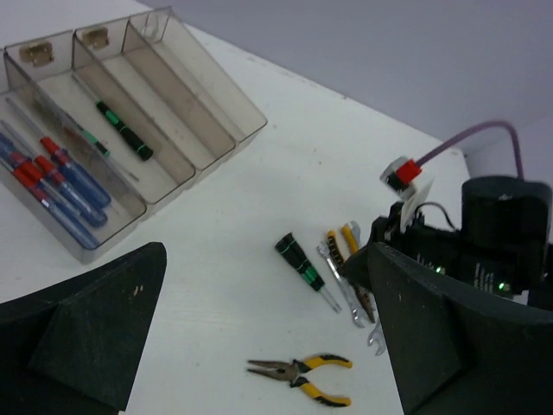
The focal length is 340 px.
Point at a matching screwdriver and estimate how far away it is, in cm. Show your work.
Location: (127, 134)
Opposite edges: (82, 90), (150, 158)
Apparent size = sqrt((150 - 82)^2 + (158 - 90)^2) = 96 px
Real size: about 12.6 cm
Distance = focal length * real size / apparent size = 340 * 12.6 / 96 = 44.6 cm
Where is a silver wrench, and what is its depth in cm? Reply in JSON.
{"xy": [323, 250], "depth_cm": 54.9}
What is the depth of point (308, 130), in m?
0.64
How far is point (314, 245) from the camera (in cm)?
54.5
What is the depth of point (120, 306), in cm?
10.8
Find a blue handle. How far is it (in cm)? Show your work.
Location: (95, 216)
Opposite edges: (62, 183), (103, 224)
Apparent size = sqrt((103 - 62)^2 + (224 - 183)^2) = 58 px
Real size: about 6.3 cm
Distance = focal length * real size / apparent size = 340 * 6.3 / 58 = 36.9 cm
